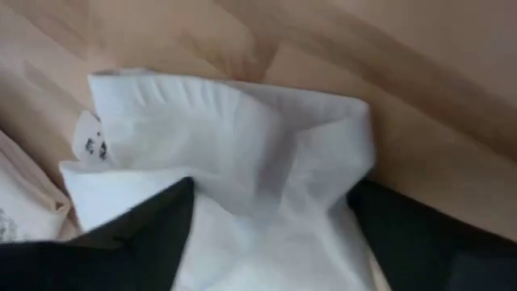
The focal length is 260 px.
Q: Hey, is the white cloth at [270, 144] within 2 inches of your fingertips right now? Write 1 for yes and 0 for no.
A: 1
